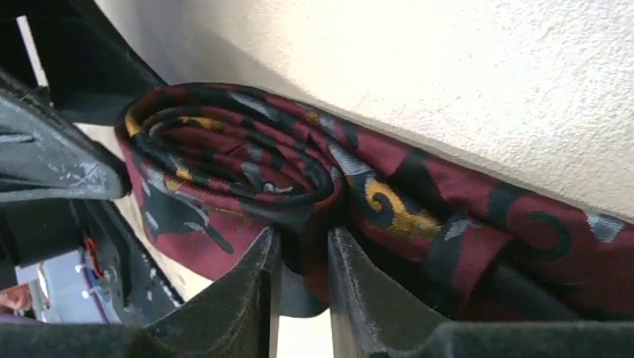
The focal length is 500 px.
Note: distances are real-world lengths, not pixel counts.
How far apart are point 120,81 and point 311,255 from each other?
132 millimetres

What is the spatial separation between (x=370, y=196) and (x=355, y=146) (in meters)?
0.017

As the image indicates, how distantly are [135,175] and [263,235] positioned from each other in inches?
2.32

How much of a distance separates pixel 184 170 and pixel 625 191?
0.118 metres

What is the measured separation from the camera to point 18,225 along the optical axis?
1.313 ft

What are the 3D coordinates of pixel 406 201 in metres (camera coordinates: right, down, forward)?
(0.023, 0.006, 0.129)

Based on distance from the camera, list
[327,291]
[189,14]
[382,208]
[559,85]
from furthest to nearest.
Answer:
[189,14]
[327,291]
[382,208]
[559,85]

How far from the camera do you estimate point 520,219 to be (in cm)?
11.0

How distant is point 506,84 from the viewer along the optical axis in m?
0.112

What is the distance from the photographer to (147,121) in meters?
0.178

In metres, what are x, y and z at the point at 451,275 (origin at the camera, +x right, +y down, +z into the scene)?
(0.031, 0.022, 0.115)

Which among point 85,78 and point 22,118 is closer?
point 22,118

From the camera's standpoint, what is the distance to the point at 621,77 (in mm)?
93

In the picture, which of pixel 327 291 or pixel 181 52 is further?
pixel 181 52

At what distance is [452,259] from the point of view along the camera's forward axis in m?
0.115

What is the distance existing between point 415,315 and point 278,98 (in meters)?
0.105

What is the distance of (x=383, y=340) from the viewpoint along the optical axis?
6.6 centimetres

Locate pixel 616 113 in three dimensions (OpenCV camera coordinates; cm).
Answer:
(5.8, -1.3, 9.6)

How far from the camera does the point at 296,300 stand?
156mm

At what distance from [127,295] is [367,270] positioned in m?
0.356

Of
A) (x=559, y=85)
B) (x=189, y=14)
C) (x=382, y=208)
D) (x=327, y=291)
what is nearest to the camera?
(x=559, y=85)

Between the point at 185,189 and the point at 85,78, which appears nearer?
the point at 185,189

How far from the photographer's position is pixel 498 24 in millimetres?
109
